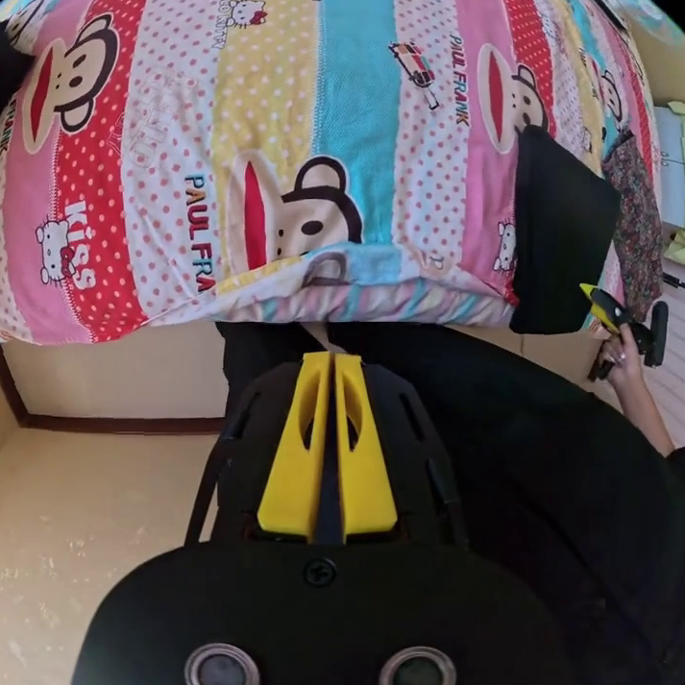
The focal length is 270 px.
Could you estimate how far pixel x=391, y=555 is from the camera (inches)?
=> 1.8 in
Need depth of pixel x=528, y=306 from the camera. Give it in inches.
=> 14.5 in
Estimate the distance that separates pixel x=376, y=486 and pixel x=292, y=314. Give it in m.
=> 0.274 m
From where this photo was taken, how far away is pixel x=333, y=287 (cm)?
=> 31.1 cm
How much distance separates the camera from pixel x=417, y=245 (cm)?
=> 32.0 cm
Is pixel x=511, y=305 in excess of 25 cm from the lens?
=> Yep
